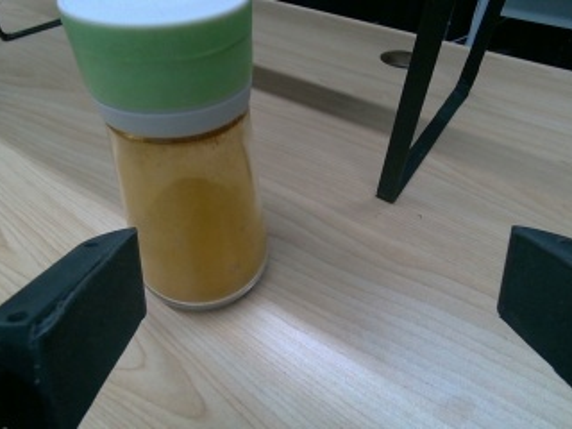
Prompt: I'd like to know the distance between the jar at column 183, row 161 and the spot at column 38, row 59. (in meters) No need to be exact. Digits only.
Response: 0.39

Prompt: For the jar at column 183, row 161 and the spot at column 294, row 385, which is farther from the camera?
Response: spot at column 294, row 385

Prompt: The spot at column 281, row 104 or the spot at column 43, row 240, which one's closer?
Response: spot at column 43, row 240

Prompt: Estimate how far from the lens the spot at column 265, row 276 is. (in meters) No need to be exact. Digits only.
Response: 0.23

Prompt: Work out how far the spot at column 469, row 93 is from the camera's viewpoint. (in meters) No need to be exact. Digits only.
Response: 0.39

